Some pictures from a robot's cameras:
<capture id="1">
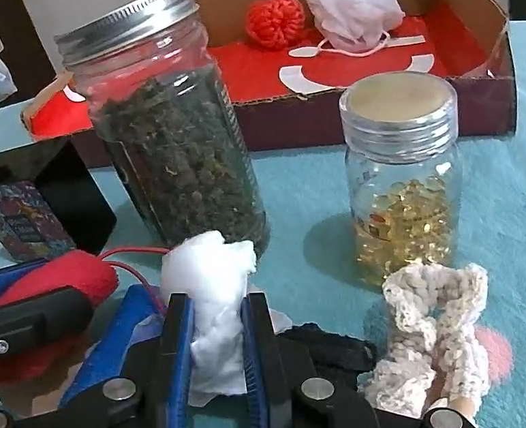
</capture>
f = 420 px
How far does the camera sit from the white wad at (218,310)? 12.2 cm
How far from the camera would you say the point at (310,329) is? 12.8 cm
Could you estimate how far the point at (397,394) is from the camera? 10.5 cm
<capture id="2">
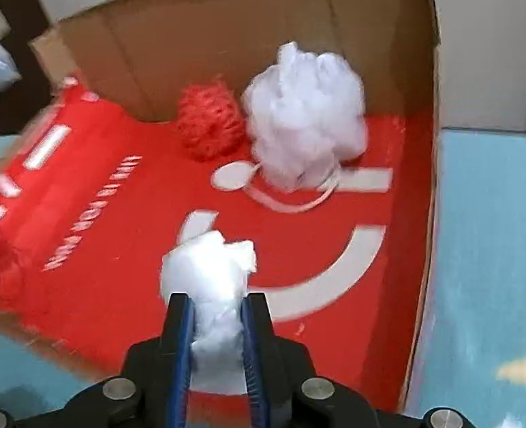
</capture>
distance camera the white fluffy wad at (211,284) 12.2 cm
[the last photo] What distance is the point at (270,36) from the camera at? 31.4 cm
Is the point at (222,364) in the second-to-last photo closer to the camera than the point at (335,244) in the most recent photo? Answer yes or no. Yes
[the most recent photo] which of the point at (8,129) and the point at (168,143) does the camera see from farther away The point at (8,129)
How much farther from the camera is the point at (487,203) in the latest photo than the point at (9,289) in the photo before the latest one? 10.2 cm
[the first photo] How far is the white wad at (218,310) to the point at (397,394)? 5.8 cm
